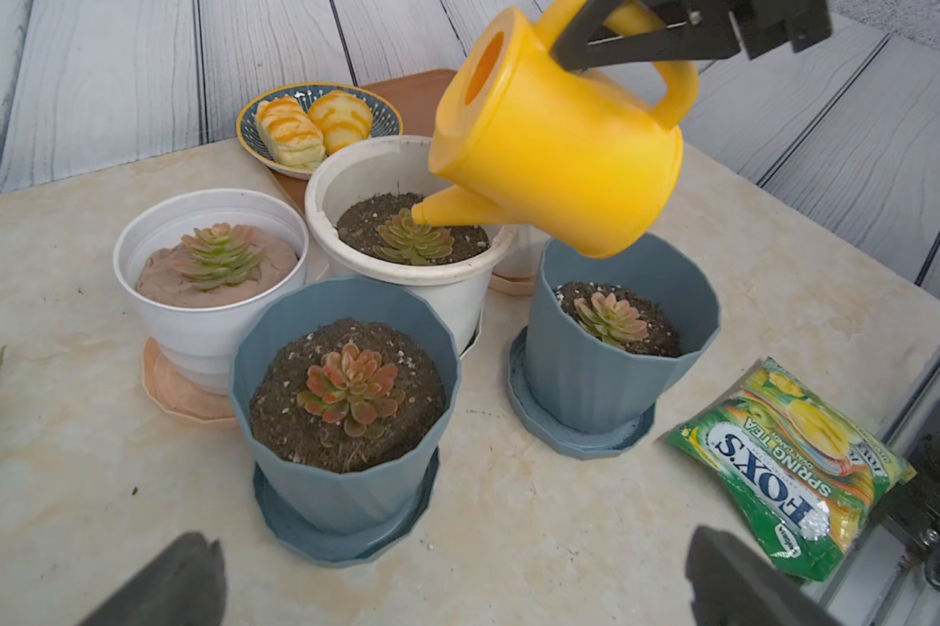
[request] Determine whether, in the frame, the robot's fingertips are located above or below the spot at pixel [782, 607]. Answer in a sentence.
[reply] In the frame, the robot's fingertips are above the spot at pixel [782, 607].
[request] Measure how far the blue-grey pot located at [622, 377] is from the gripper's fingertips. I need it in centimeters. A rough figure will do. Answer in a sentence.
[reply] Distance from the claw tips to the blue-grey pot located at [622, 377] is estimated at 28 centimeters.
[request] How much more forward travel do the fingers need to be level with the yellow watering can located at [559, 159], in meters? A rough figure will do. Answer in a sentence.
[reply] The remaining forward travel before the fingers are even with the yellow watering can located at [559, 159] is 0.19 meters.
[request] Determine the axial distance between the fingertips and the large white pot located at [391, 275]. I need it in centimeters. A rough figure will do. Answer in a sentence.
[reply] Only counting the approach direction, the large white pot located at [391, 275] is forward of the fingertip plane by 23 centimeters.
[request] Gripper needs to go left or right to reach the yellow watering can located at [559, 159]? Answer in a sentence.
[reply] Compared with the jaws, the yellow watering can located at [559, 159] is off to the right.
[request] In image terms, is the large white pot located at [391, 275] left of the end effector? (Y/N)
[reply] Y.
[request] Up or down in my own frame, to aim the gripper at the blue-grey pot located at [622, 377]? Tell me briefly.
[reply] It's down.
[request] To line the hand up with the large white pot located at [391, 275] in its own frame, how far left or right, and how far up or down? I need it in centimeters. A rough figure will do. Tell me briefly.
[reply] You'd move 3 centimeters to the left and 7 centimeters down.
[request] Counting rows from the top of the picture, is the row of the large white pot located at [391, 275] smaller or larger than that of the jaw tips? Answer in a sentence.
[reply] The row number is smaller for the large white pot located at [391, 275].
